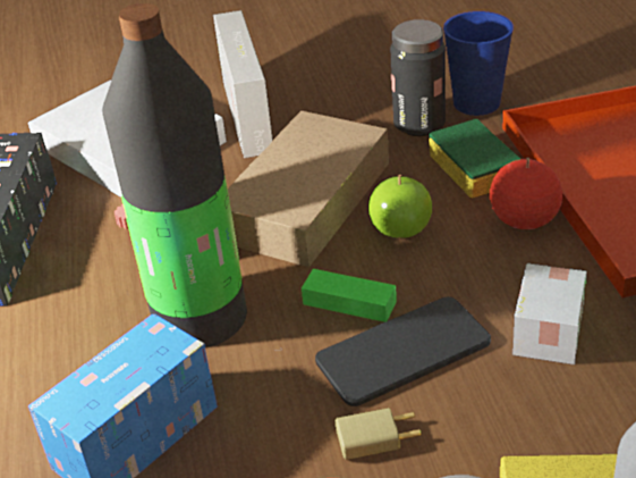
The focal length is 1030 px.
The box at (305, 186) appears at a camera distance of 103.5 cm.
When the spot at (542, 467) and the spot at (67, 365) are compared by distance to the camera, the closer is the spot at (542, 467).
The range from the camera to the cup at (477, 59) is 114.3 cm.
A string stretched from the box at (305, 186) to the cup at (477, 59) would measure 26.5 cm.
